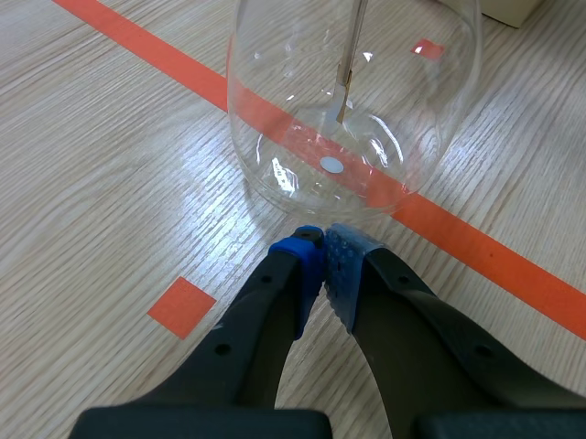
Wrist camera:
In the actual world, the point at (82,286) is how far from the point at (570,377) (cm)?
20.0 centimetres
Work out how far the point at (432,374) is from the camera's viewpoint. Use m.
0.073 metres
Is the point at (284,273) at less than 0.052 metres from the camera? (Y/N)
N
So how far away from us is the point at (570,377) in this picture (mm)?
138 millimetres
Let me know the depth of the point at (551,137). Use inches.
7.8 inches
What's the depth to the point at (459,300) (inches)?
6.0 inches
